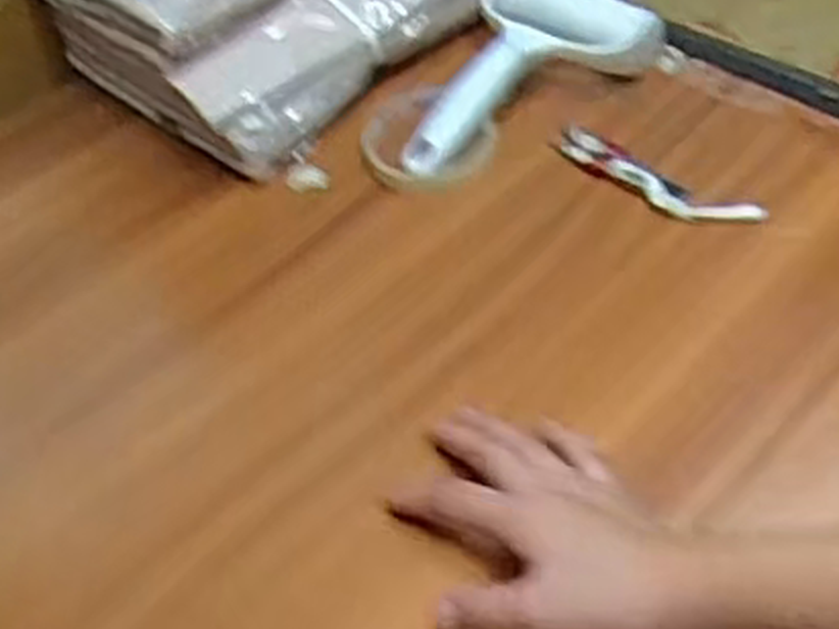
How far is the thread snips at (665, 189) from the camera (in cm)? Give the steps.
Opposite edges: (560, 132), (764, 221)
Physical span ≈ 12.9 cm
Span in pixels = √((764 - 560)² + (221 - 132)²) = 223 px
Focal length ≈ 1210 px
Distance from the camera = focal length · physical span / span in pixels = 1210 · 12.9 / 223 = 70.0 cm
